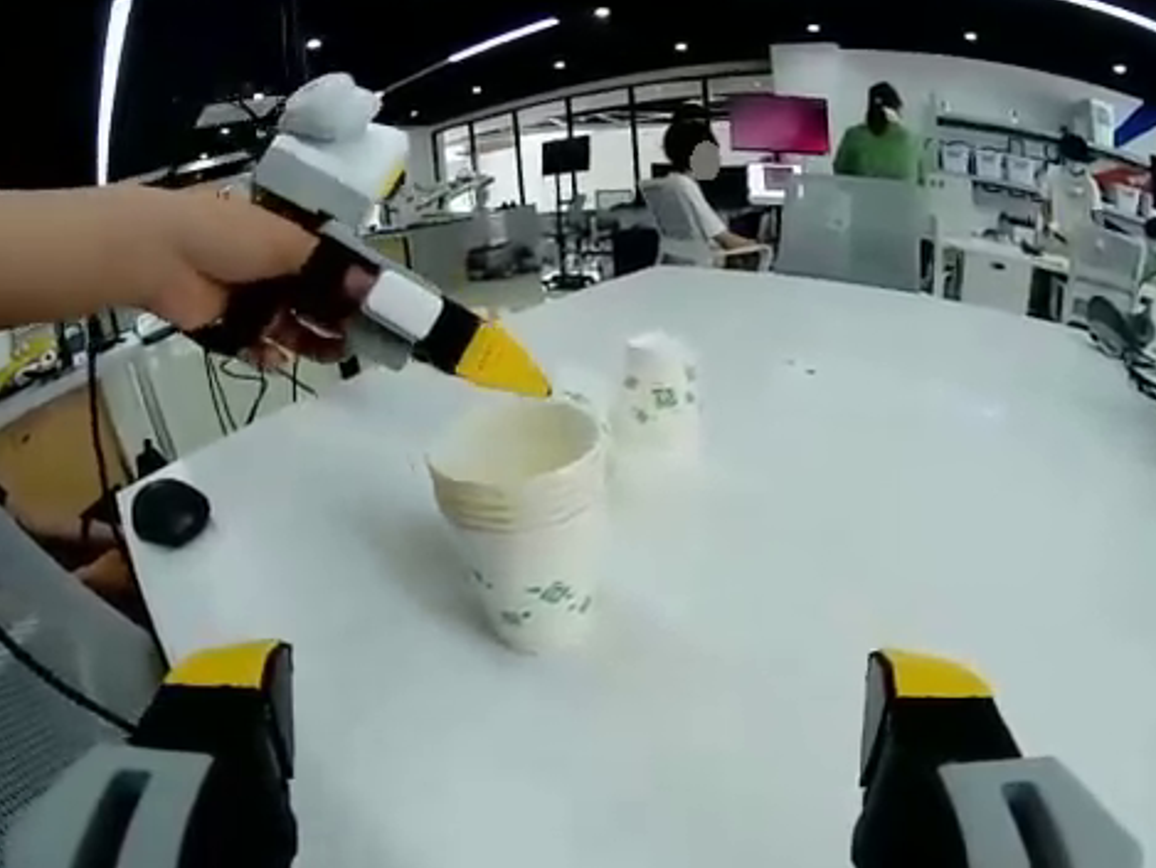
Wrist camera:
- the cup at (541, 528) width, estimated: 62 millimetres.
- farther from camera (the black mouse at (168, 509) vs the cup at (541, 528)): The black mouse.
